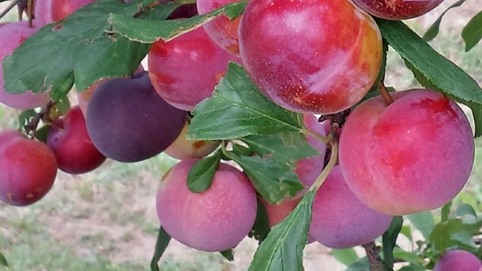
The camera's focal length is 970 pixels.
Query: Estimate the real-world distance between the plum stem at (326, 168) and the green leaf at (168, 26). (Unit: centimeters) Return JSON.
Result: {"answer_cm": 8.2}
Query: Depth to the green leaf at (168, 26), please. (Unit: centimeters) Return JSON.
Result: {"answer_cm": 30.4}
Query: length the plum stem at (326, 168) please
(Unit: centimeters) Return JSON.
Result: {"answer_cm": 1.8}
